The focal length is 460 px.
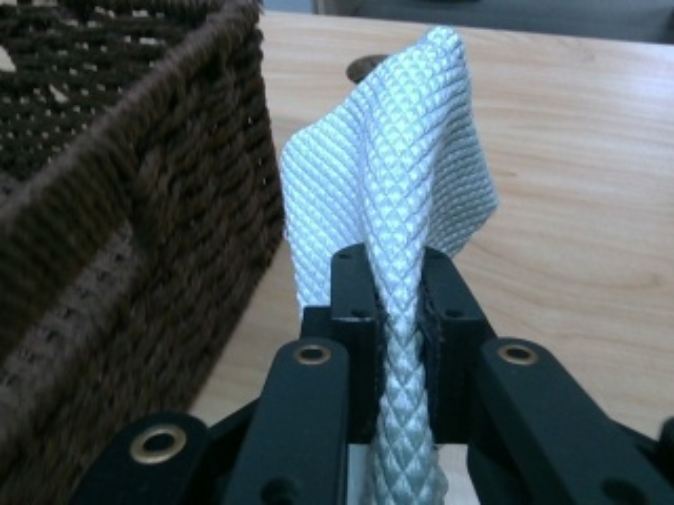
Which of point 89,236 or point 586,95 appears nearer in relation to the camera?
point 89,236

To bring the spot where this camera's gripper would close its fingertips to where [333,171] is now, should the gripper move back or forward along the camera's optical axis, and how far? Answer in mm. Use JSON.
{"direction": "forward", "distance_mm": 19}

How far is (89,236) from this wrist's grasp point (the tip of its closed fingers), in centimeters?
7.6

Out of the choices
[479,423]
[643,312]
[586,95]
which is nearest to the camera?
[479,423]

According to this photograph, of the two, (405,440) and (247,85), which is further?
(247,85)

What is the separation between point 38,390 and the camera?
12.2cm

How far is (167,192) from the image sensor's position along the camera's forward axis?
0.15 metres

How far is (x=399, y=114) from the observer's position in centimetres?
9.5

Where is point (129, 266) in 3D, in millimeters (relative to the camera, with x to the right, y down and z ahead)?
(-66, 4, 148)

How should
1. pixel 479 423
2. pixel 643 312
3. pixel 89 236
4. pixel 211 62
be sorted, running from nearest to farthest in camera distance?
1. pixel 479 423
2. pixel 89 236
3. pixel 211 62
4. pixel 643 312

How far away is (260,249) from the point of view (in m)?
0.23

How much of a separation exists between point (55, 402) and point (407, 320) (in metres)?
0.10

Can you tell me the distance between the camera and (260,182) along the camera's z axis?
0.22 metres

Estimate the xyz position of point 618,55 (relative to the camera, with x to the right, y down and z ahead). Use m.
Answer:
(0.216, -0.151, 0.344)

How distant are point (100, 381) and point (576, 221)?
0.770 feet

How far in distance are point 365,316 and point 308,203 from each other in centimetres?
6.6

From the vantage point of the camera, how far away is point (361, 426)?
0.258ft

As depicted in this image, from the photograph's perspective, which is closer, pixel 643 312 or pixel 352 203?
pixel 352 203

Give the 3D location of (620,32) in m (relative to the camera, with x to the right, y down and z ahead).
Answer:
(0.932, -0.725, 1.474)

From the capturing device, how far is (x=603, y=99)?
1.021 feet

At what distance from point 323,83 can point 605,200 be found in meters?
0.21

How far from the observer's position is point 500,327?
0.21 m

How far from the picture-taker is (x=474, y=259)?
0.23m

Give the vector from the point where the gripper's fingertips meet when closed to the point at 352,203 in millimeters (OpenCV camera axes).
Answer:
(-7, -20, 15)

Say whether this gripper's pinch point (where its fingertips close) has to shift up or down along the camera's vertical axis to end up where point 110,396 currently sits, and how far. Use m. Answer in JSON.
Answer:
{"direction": "down", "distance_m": 0.040}

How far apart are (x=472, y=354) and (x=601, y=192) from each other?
0.23 meters

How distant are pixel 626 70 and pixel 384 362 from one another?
35.9 centimetres
